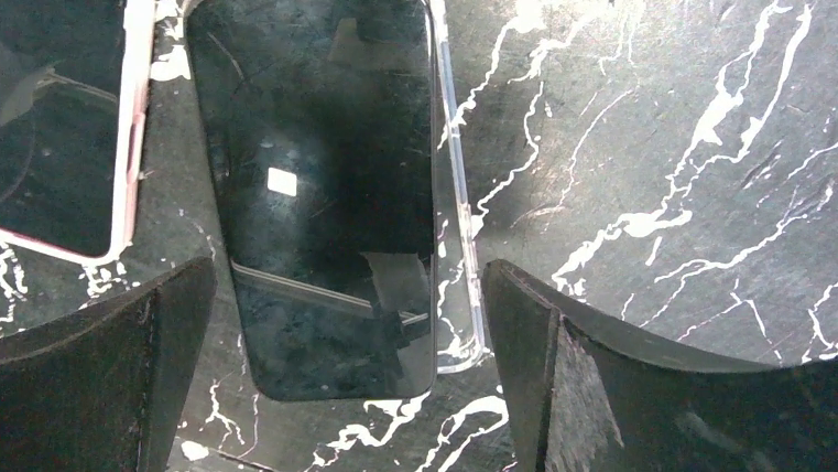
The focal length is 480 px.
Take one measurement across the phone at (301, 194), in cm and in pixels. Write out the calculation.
Actual span ~ 7.3 cm
Edges: (218, 200), (432, 185)
Apparent span = sqrt((432 - 218)**2 + (200 - 185)**2) = 215 px
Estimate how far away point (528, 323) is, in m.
0.11
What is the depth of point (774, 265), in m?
0.16
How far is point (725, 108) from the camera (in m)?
0.14
